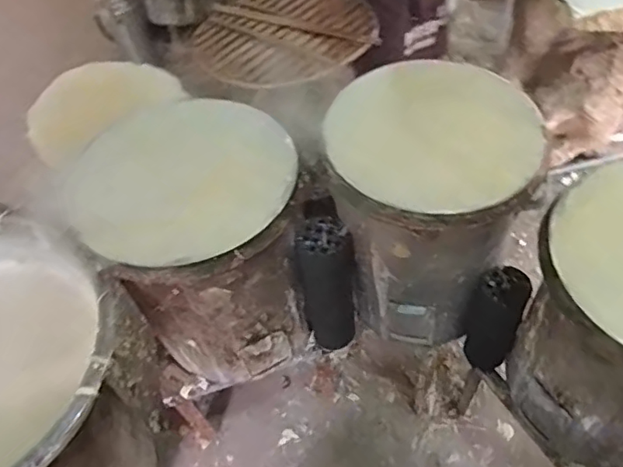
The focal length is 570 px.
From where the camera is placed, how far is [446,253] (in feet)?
3.22

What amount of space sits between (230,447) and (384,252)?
0.82 m

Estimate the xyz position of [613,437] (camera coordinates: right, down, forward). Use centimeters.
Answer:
(56.4, 38.2, 98.8)

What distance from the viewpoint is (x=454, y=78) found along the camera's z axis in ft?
3.35

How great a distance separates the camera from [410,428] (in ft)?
4.93

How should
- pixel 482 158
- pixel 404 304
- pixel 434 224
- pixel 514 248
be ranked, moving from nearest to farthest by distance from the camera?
pixel 434 224 → pixel 482 158 → pixel 404 304 → pixel 514 248

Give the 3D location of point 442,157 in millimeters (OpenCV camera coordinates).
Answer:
(246, -141, 1040)

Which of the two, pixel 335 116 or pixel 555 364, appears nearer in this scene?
pixel 555 364

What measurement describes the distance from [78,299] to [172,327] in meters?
0.21

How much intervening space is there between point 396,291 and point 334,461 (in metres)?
0.62

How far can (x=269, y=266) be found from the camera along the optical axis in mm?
1051

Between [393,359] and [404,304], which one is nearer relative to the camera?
[404,304]

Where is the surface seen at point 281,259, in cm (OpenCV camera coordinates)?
(-5.2, 5.0, 108.2)

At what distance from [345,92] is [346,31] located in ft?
0.84

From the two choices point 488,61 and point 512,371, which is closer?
point 512,371

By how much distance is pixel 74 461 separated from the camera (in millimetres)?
1072

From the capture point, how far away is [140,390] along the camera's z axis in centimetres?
165.9

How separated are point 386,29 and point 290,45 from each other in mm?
451

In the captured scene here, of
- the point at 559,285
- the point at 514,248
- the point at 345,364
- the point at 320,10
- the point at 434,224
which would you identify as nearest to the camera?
the point at 559,285

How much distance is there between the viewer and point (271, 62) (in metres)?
1.26

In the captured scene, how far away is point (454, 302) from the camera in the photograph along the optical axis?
1.16m

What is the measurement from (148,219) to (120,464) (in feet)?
1.92

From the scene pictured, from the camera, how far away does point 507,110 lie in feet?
3.25
